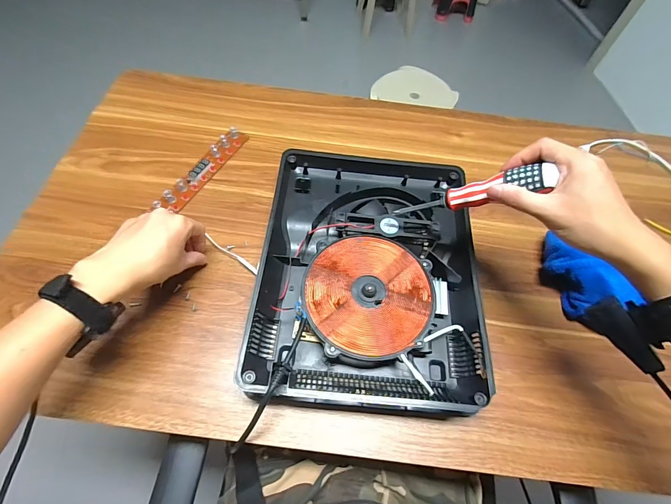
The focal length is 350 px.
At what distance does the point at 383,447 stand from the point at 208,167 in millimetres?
469

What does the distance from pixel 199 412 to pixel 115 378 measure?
10.9 cm

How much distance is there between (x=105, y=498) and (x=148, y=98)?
0.805 meters

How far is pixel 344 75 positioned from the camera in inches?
99.83

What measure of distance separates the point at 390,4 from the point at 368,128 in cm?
218.3

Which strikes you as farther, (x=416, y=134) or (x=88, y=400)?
(x=416, y=134)

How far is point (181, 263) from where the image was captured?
41.7 centimetres

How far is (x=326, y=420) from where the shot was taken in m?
0.399

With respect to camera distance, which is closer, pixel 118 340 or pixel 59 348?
pixel 59 348

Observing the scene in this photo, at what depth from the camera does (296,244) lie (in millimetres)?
490

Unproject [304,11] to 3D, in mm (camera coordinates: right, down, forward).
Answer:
(-187, -1438, 2107)

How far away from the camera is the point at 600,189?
31.4 centimetres

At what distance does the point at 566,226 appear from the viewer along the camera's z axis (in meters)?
0.323

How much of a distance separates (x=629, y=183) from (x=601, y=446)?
50.9cm

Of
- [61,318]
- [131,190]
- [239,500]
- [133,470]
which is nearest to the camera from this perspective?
[61,318]

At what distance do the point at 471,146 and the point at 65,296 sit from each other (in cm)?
63.6

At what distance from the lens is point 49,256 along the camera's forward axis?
1.536 feet

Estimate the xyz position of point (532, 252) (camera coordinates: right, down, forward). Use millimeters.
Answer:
(297, 1, 531)

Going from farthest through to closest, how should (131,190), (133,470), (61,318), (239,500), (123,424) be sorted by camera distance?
(133,470) → (131,190) → (239,500) → (123,424) → (61,318)

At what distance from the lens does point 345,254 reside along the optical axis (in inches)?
17.56

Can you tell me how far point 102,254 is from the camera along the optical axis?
0.346 meters

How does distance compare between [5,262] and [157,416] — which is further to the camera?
[5,262]

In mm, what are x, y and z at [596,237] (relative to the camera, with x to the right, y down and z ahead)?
(231, -13, 312)
